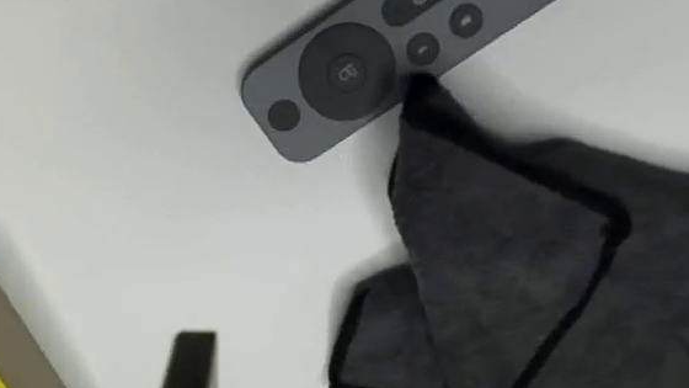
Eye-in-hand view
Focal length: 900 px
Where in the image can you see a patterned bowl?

patterned bowl not visible

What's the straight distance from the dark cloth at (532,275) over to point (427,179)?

6.2 centimetres

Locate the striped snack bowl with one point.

no striped snack bowl in view

